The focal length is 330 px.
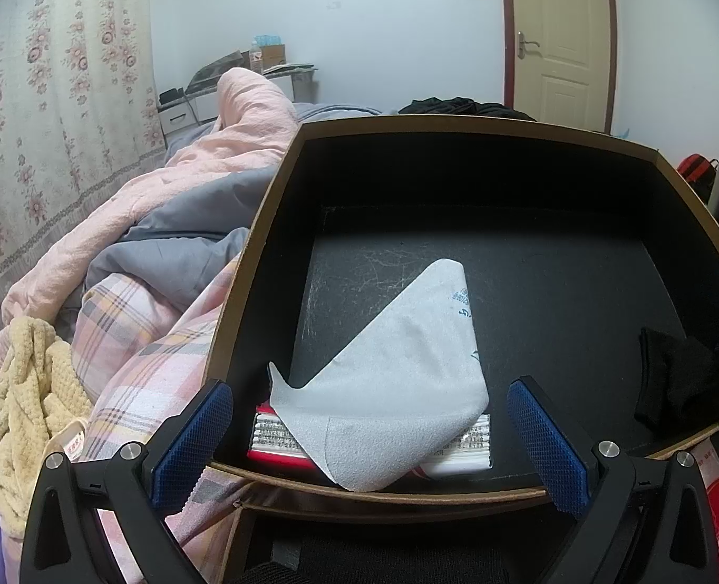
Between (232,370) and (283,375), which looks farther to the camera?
(283,375)

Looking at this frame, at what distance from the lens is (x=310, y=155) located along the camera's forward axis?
0.748ft

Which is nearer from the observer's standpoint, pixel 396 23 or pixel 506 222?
pixel 506 222

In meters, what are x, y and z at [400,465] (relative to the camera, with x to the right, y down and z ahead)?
(0.013, 0.058, 0.097)

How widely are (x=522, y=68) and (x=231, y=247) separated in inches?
88.47

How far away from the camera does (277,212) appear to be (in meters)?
0.177

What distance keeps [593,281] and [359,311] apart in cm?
18.5

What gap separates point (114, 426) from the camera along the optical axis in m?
0.125

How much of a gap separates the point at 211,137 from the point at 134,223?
0.234 m

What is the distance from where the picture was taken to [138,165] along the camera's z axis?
138.0 centimetres

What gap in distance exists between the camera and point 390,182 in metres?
0.251

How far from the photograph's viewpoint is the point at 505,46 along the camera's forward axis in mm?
1485

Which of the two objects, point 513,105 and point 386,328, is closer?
point 386,328

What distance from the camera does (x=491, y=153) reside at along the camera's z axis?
0.218m

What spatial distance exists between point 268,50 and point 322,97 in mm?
498

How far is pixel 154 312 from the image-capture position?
25.2cm

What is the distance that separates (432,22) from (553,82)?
0.923 metres

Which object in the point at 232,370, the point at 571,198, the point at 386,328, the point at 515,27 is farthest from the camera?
the point at 515,27

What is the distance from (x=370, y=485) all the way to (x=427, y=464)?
25 mm

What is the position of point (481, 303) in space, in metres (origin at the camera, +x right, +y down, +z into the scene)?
(0.082, 0.008, 0.206)

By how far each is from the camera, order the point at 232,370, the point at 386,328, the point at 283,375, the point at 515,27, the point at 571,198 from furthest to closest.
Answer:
the point at 515,27
the point at 571,198
the point at 386,328
the point at 283,375
the point at 232,370

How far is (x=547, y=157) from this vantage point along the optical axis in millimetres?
211

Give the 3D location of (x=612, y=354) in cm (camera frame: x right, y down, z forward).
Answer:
(17.1, 4.4, 16.8)
